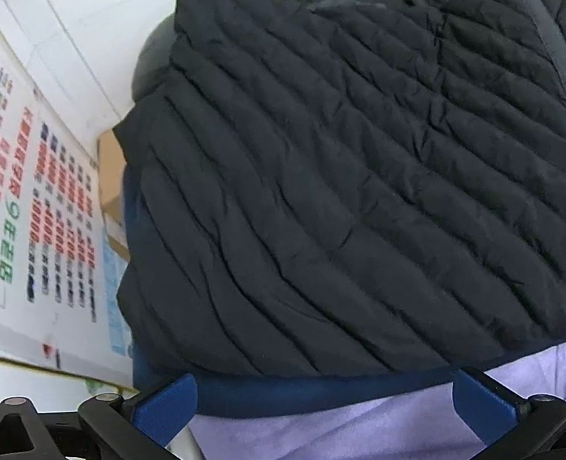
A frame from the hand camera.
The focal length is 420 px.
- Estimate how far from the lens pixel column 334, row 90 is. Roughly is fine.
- about 27 centimeters
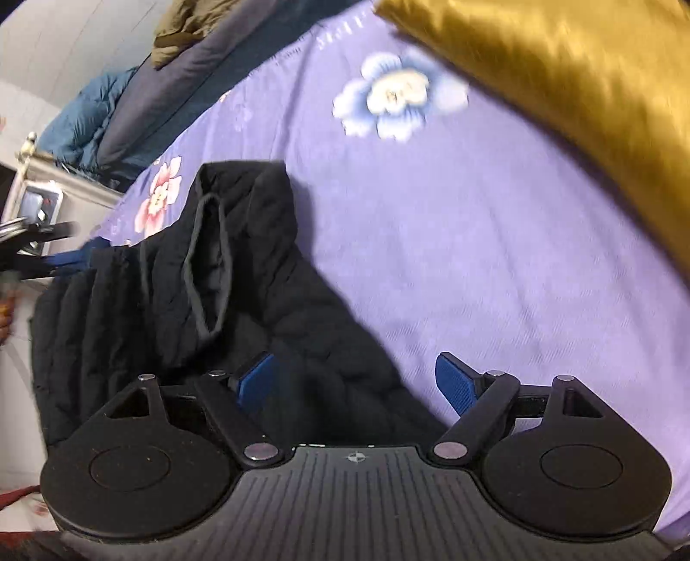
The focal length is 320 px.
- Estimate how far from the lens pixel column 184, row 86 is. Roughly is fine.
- about 84 centimeters
